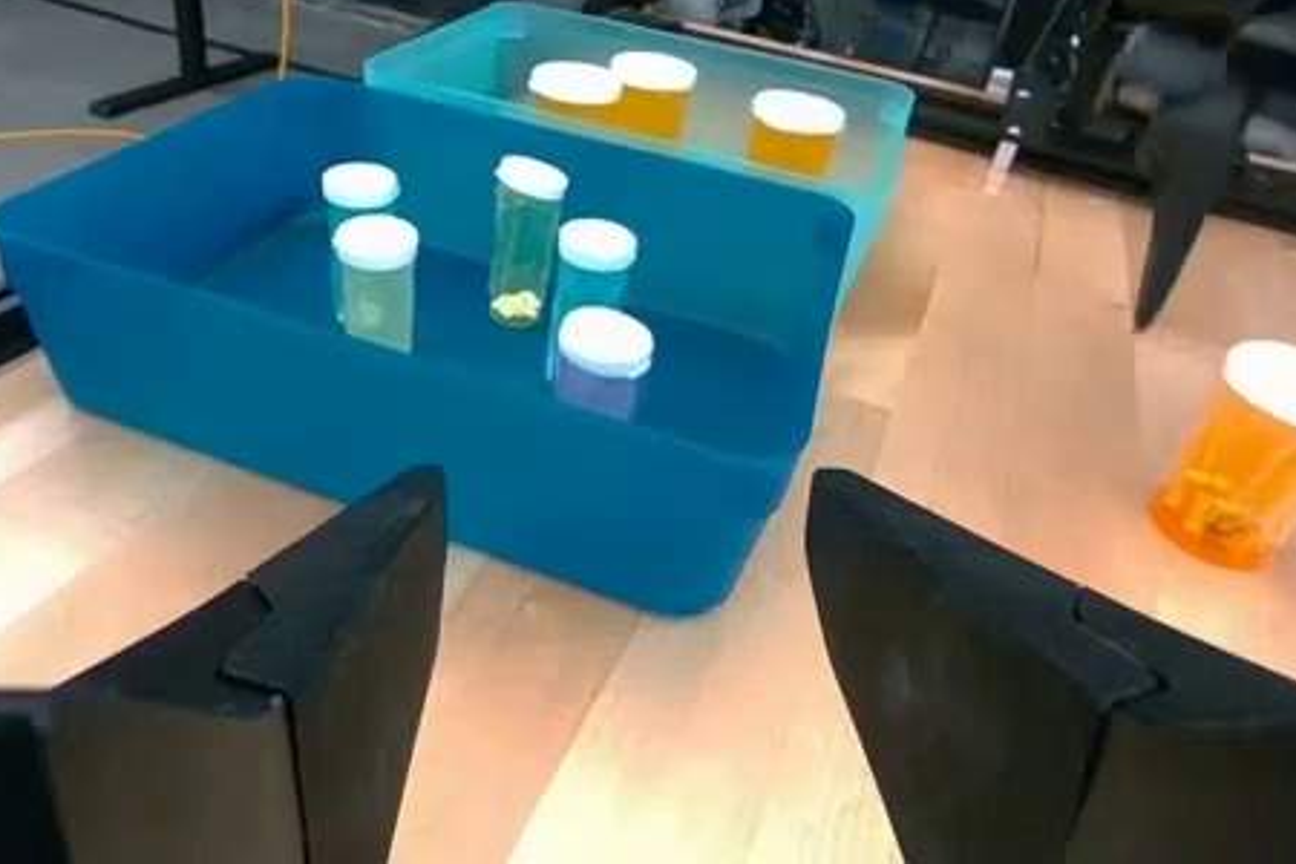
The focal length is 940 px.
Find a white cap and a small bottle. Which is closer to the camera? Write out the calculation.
White cap: pixel (1288, 378), depth ≈ 28.9 cm
Small bottle: pixel (531, 185), depth ≈ 35.3 cm
Compare the depths: 28.9 < 35.3
Answer: white cap
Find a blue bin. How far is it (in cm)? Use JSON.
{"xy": [162, 249], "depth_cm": 35.9}
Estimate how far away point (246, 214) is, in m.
0.400
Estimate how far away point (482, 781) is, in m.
0.221
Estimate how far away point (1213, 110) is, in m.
0.323
